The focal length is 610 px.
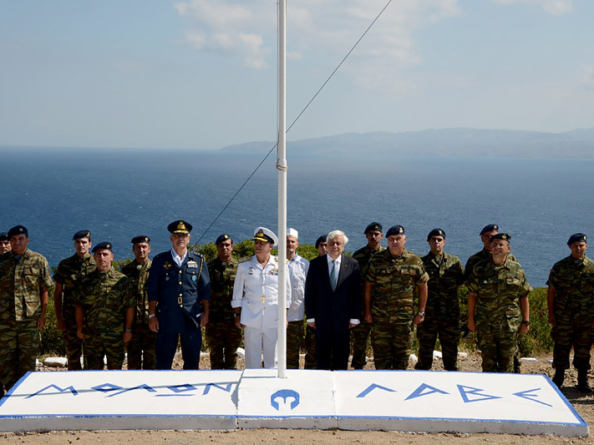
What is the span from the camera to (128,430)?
5.22 m

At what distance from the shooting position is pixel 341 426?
5.22 meters

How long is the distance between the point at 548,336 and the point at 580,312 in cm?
356

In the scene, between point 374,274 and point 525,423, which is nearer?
point 525,423

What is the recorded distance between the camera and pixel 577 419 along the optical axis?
5.26 meters

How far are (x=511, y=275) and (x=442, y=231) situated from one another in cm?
136

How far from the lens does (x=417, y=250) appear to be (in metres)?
42.3

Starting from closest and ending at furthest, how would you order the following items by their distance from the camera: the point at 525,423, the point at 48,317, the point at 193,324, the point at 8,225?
the point at 525,423, the point at 193,324, the point at 48,317, the point at 8,225

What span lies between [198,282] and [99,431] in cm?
222

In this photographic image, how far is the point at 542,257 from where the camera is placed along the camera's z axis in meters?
44.6

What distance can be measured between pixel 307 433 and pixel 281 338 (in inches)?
36.8

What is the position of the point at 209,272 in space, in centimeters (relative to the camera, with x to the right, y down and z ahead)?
(-112, 64, 777)

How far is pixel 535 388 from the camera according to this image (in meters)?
5.89

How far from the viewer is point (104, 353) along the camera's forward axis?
23.3 ft

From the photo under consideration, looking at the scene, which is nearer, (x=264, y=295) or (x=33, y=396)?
(x=33, y=396)

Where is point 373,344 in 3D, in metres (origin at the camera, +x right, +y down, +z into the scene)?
(0.90, 1.45, 7.23)

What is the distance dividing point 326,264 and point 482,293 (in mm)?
1809

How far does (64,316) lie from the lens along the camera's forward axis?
298 inches

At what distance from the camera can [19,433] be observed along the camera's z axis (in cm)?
523

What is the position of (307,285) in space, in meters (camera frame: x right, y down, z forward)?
(0.12, 0.74, 7.10)

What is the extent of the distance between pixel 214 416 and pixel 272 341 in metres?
1.96

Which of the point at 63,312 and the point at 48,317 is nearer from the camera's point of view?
the point at 63,312

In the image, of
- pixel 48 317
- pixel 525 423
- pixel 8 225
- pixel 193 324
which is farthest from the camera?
pixel 8 225
